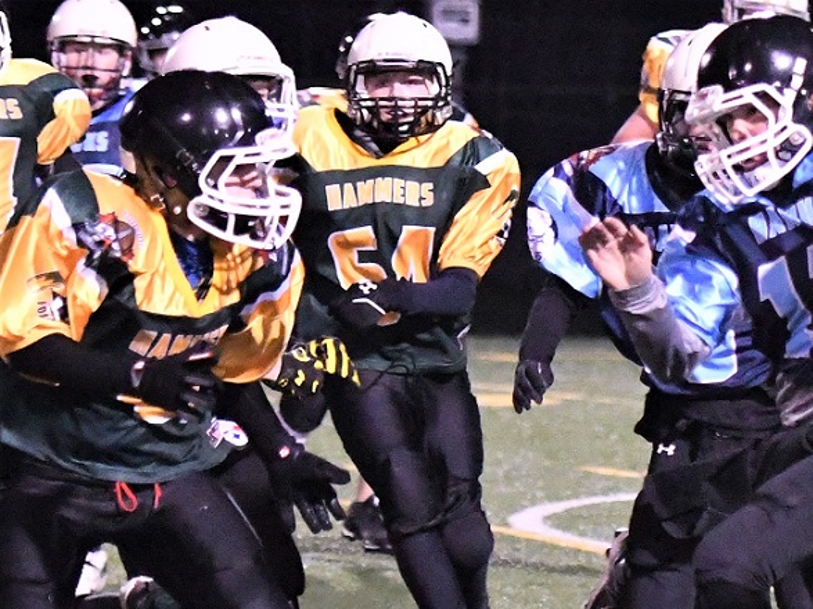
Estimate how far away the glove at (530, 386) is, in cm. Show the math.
Edge pixels: (523, 359), (523, 413)
True span ~ 10.5 cm
Span in pixels = 413 - 359 = 54 px
Focal length ~ 5440 px
Depth = focal length * true span / span in pixels = 5440 * 10.5 / 54 = 1057.8 cm
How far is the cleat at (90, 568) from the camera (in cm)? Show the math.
Edge pixels: (104, 545), (89, 595)
True span ~ 14.6 cm
Span in pixels = sqrt((104 - 89)**2 + (595 - 545)**2) = 52 px
Depth = focal length * true span / span in pixels = 5440 * 14.6 / 52 = 1527.4 cm
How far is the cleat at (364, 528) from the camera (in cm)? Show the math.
Edge pixels: (371, 494), (390, 554)
True span ~ 19.8 cm
Span in pixels = sqrt((390 - 371)**2 + (554 - 494)**2) = 63 px
Depth = focal length * true span / span in pixels = 5440 * 19.8 / 63 = 1709.7 cm
